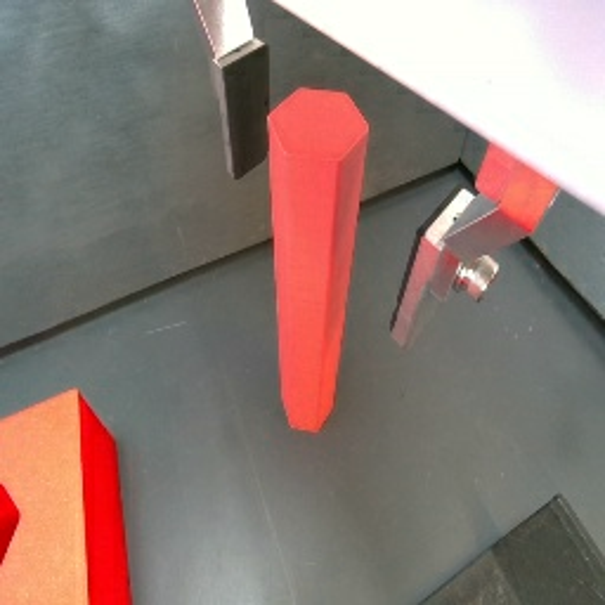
How far is point [334, 424] from where the picture was taken? Answer in cm. Number only.
Answer:
23.0
Quick one: point [121, 282] nearer the lens than point [462, 556]?
Answer:
No.
If you stretched a string from point [294, 426] straight to point [313, 112], how long would it be? Answer in cm. Number only.
Answer:
14.8
Along the viewing direction, how far away is point [142, 528]? Answer in cm. Number only.
Answer:
20.2
